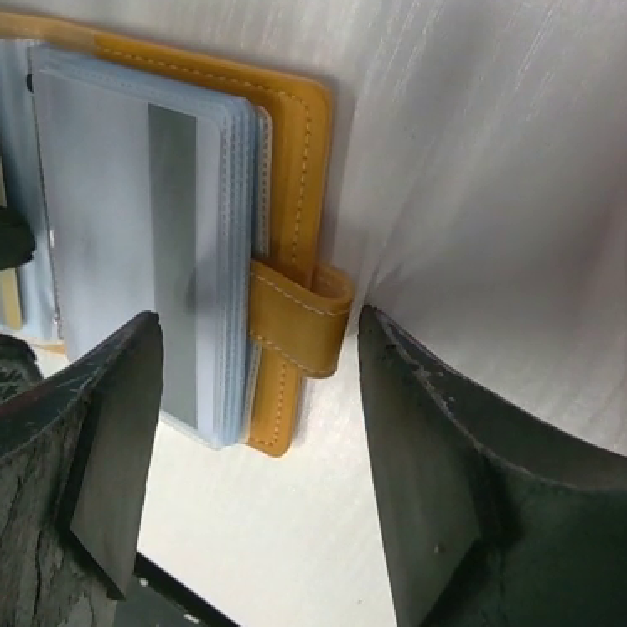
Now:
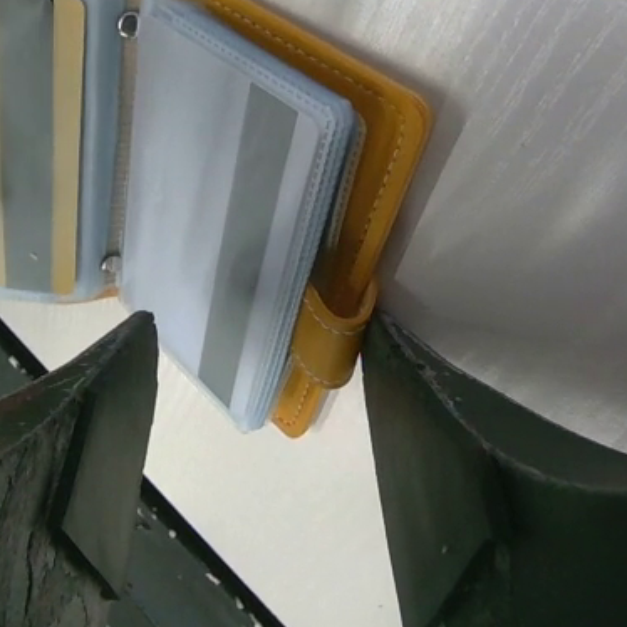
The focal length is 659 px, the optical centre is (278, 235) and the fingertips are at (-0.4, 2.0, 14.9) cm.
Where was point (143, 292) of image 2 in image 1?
[83, 333]
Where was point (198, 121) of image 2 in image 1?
[105, 153]
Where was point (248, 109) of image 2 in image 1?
[150, 129]
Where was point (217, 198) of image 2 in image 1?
[141, 224]
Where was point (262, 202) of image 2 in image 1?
[183, 210]
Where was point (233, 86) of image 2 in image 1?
[131, 111]
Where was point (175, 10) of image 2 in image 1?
[62, 60]
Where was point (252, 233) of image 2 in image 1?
[183, 244]
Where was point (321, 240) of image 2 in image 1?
[251, 236]
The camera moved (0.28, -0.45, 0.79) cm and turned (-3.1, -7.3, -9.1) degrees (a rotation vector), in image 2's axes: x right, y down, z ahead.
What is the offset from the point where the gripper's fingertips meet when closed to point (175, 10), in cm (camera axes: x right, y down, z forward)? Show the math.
In image 1: (62, 60)
Lens distortion: small
With the camera's turn undone = (62, 60) rotated by (3.1, 7.3, 9.1) degrees = (181, 2)
Shift in y = 2 − 10 = -8 px, too small to triangulate
Depth ≈ 13.7 cm
Right of the camera = (x − centre x) × depth / focal length = (175 − 278) × 13.7 / 659 = -2.1 cm
Down from the camera = (y − centre y) × depth / focal length = (10 − 235) × 13.7 / 659 = -4.7 cm
Offset = (right, down, depth) − fingertips = (-2.1, -4.7, 13.7) − (-0.4, 2.0, 14.9) = (-1.7, -6.7, -1.2) cm
Between the fingers? no
